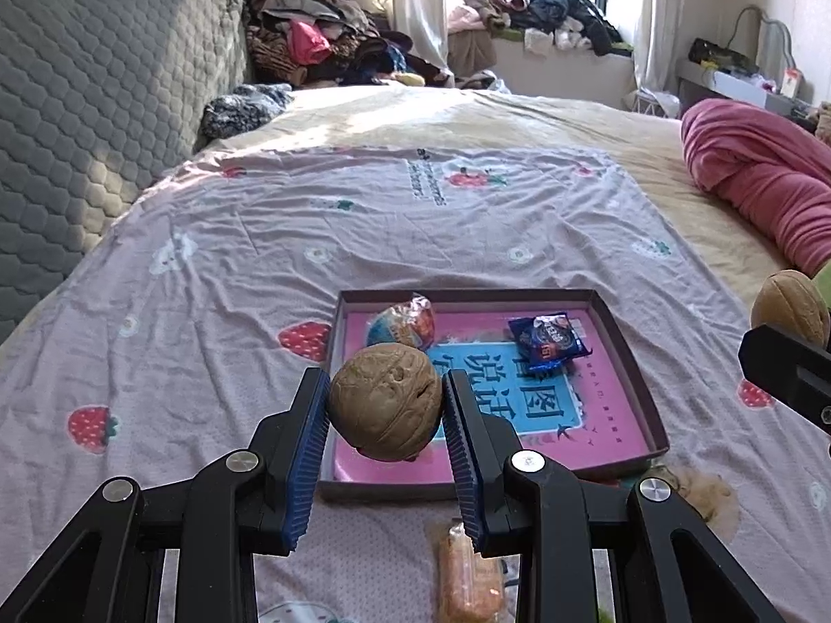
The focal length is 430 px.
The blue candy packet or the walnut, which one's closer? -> the walnut
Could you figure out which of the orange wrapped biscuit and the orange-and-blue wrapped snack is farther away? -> I'd go with the orange-and-blue wrapped snack.
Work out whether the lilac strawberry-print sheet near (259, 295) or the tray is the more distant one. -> The lilac strawberry-print sheet is further away.
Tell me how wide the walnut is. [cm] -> That'd be about 3.0cm.
